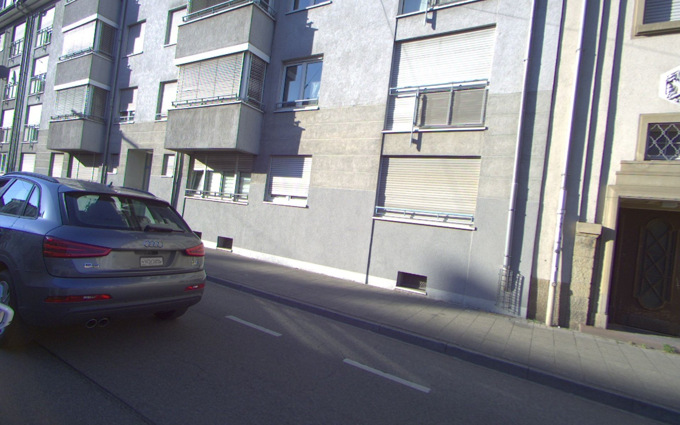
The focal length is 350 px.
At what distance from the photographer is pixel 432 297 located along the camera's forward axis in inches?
296

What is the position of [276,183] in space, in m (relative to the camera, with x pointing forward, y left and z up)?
(10.21, 1.90, 1.06)

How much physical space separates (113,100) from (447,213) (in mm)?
15358

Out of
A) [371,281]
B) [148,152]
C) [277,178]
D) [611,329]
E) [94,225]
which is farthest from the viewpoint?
[148,152]

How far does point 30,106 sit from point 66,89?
7.33 meters

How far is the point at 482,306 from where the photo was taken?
697cm

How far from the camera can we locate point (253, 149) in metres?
10.3

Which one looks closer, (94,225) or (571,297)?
(94,225)

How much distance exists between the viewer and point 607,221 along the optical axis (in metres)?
6.19

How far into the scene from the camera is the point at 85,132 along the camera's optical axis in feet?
49.0

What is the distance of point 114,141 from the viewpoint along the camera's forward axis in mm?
15077

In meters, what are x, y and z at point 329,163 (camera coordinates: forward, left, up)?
(9.16, 0.31, 1.48)

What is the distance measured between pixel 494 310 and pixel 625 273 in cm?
244

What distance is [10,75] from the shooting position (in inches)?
904

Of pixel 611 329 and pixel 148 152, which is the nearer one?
pixel 611 329

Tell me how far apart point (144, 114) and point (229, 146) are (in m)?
6.58

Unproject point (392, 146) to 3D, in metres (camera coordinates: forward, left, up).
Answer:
(8.30, -1.21, 1.73)

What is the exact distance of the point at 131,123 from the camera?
1463cm

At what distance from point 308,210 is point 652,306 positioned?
744 centimetres

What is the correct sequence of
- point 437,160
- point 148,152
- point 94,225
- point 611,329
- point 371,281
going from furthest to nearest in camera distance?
1. point 148,152
2. point 371,281
3. point 437,160
4. point 611,329
5. point 94,225

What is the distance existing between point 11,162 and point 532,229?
2799 cm

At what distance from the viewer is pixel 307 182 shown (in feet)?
31.5

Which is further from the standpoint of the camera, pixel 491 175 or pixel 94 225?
pixel 491 175
